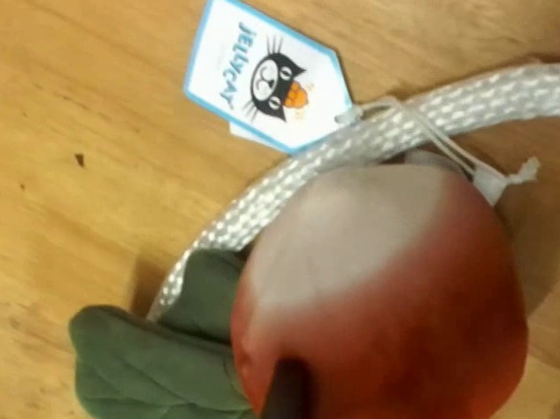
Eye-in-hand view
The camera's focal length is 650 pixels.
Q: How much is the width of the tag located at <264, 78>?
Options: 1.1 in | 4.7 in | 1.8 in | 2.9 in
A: 1.8 in
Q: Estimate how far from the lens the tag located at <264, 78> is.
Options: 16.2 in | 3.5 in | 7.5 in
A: 7.5 in
